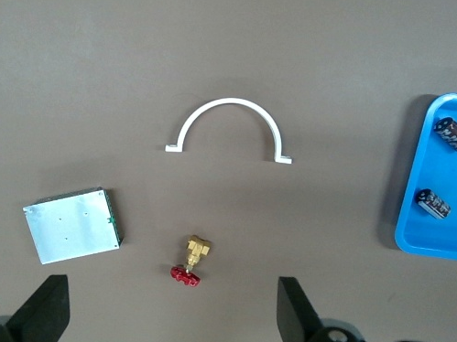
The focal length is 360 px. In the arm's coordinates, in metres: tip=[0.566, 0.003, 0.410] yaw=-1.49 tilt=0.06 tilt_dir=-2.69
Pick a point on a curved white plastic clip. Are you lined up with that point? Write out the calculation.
Curved white plastic clip: at (170, 148)
Spot straight below the gripper: (183, 163)
Gap right in the image ≈ -0.018 m
Gap up in the image ≈ 0.029 m
Image right, in the arm's axes = (cos(yaw), sin(yaw)) = (cos(-1.49), sin(-1.49)) = (0.081, -0.997)
Image up, in the arm's axes = (-sin(yaw), cos(yaw)) = (0.997, 0.081)
Move = gap right * image right + gap up * image up = -0.018 * (0.081, -0.997) + 0.029 * (0.997, 0.081) = (0.027, 0.020) m
New position = tip + move = (0.566, 0.003) + (0.027, 0.020) = (0.593, 0.023) m
Distance to move = sqrt(0.027^2 + 0.020^2) = 0.034 m
Lined up (within 0.02 m)? 0.034 >= 0.02, so no
